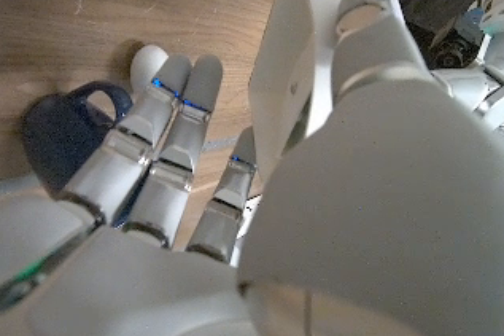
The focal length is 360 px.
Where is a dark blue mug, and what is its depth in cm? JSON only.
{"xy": [70, 136], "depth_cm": 28.8}
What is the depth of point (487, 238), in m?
0.052
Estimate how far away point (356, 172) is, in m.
0.064
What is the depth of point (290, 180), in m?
0.070
